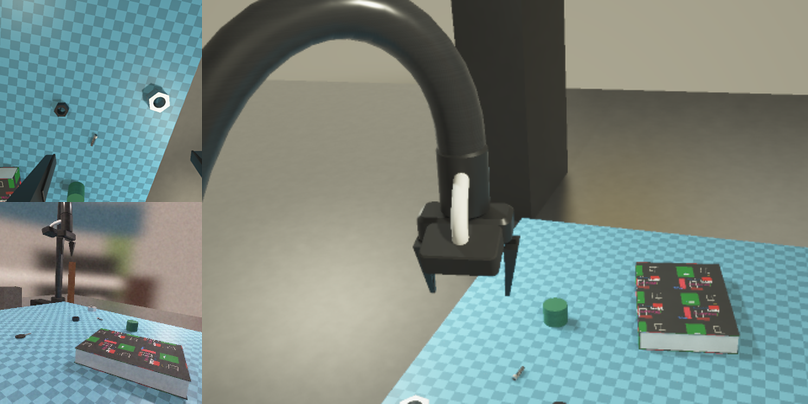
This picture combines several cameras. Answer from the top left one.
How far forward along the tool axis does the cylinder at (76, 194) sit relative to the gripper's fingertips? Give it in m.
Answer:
The cylinder at (76, 194) is 0.230 m ahead.
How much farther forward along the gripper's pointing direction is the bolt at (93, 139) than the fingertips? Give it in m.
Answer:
Around 0.253 m forward.
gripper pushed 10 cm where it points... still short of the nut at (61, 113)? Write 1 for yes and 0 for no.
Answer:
1
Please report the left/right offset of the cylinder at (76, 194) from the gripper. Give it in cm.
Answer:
6.2 cm to the left, approximately.
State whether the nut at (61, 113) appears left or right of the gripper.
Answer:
Easy: left.
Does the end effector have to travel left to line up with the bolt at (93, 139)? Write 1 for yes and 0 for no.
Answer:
1
